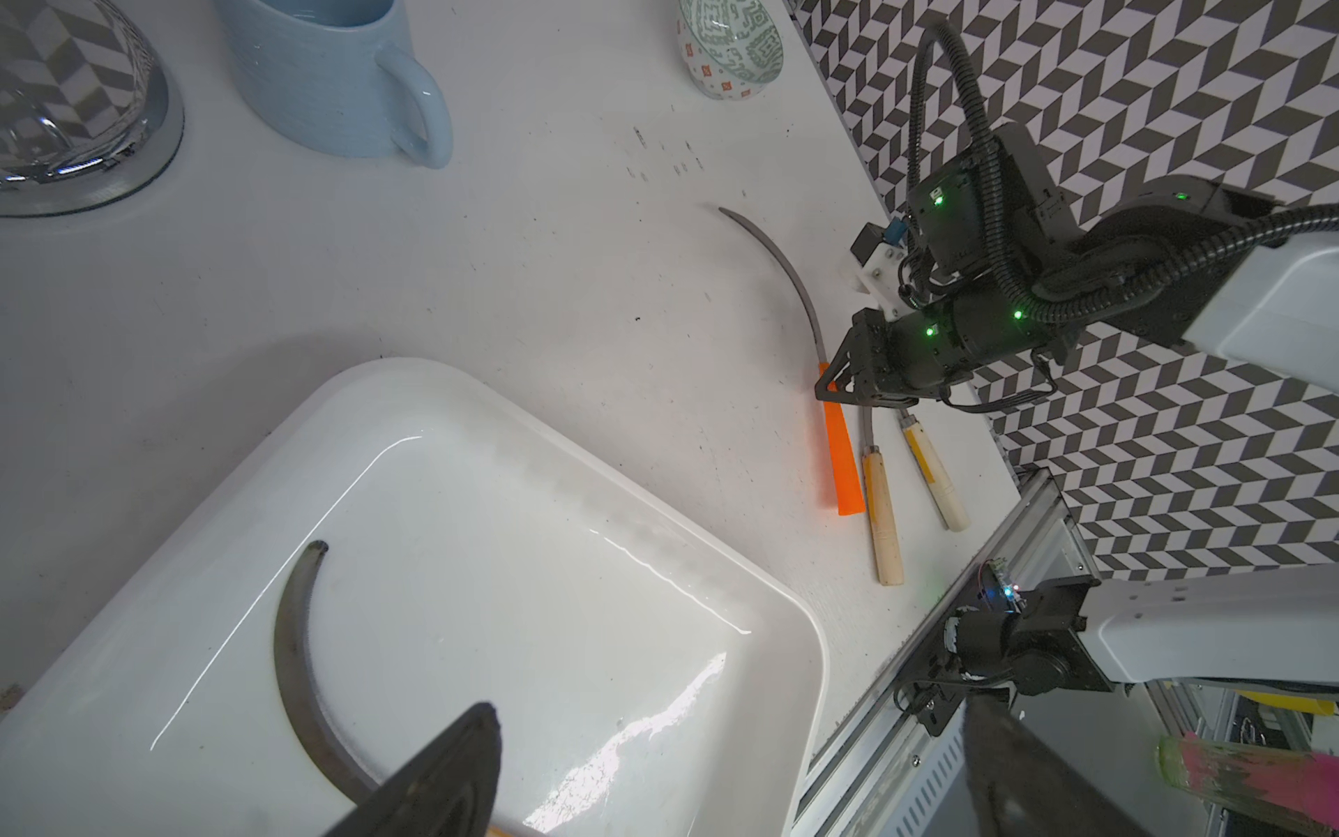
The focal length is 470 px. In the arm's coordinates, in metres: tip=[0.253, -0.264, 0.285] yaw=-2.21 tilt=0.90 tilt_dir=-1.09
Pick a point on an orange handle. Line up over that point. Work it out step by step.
Orange handle: at (839, 437)
Going straight down, the gripper lands at: (521, 640)
Offset right in the picture ≈ 0.272 m
Offset up in the picture ≈ 0.169 m
Picture right, in the arm's axes = (cos(yaw), sin(yaw)) = (cos(-2.21), sin(-2.21)) = (-0.597, -0.803)
Picture up, in the arm's axes = (-sin(yaw), cos(yaw)) = (0.803, -0.597)
Move = offset right · picture right + offset up · picture up = 0.272 · (-0.597, -0.803) + 0.169 · (0.803, -0.597) = (-0.027, -0.319) m
Target = tip + move = (0.253, -0.264) + (-0.027, -0.319) = (0.226, -0.583) m
Distance to move = √((-0.027)² + (-0.319)²) = 0.320 m
Lined up before the move (within 0.02 m)? 0.320 ≥ 0.02, so no
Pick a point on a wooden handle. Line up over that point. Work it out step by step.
Wooden handle: at (876, 480)
Going straight down, the gripper lands at: (521, 640)
Offset right in the picture ≈ 0.329 m
Offset up in the picture ≈ 0.139 m
Picture right, in the arm's axes = (cos(yaw), sin(yaw)) = (cos(-2.21), sin(-2.21)) = (-0.597, -0.803)
Picture up, in the arm's axes = (-sin(yaw), cos(yaw)) = (0.803, -0.597)
Move = offset right · picture right + offset up · picture up = 0.329 · (-0.597, -0.803) + 0.139 · (0.803, -0.597) = (-0.085, -0.347) m
Target = tip + move = (0.253, -0.264) + (-0.085, -0.347) = (0.168, -0.611) m
Distance to move = √((-0.085)² + (-0.347)²) = 0.357 m
Lined up before the move (within 0.02 m)? 0.357 ≥ 0.02, so no
